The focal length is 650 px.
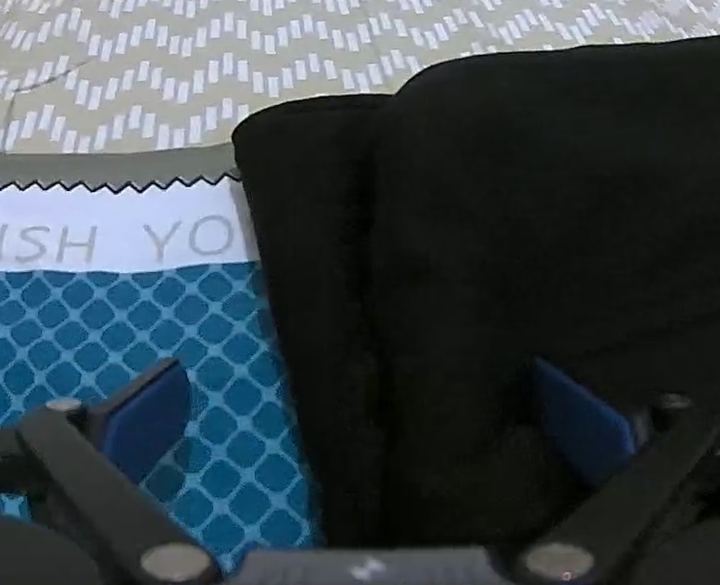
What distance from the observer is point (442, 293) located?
0.14 meters

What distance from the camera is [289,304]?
15.9cm

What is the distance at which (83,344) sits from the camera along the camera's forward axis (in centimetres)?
19.0

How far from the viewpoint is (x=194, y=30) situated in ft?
0.95

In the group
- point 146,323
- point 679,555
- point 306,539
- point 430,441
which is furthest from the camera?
point 146,323

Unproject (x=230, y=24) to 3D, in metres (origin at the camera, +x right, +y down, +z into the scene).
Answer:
(-0.064, -0.129, 0.292)

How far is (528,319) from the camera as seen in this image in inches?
5.39

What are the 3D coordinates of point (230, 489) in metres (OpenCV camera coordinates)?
(-0.036, 0.055, 0.173)

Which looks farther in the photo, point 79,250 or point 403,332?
point 79,250

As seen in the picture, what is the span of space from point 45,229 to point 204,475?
108 mm

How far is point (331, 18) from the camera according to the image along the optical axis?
303 mm

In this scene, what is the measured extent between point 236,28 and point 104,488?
0.27 meters

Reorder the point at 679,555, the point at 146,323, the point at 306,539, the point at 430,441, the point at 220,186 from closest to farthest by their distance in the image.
the point at 679,555
the point at 430,441
the point at 306,539
the point at 146,323
the point at 220,186

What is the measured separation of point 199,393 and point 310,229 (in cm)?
6.2

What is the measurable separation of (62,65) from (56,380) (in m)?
0.16

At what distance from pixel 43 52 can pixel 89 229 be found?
0.372 ft

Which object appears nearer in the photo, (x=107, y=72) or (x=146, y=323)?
(x=146, y=323)

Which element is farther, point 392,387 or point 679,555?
point 392,387

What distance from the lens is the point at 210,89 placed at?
265mm

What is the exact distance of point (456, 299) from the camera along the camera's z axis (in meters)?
0.14

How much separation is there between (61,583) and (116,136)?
0.22 metres

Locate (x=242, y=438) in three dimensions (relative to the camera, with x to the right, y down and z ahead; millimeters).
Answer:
(-33, 42, 181)

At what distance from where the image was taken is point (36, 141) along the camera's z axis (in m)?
0.23
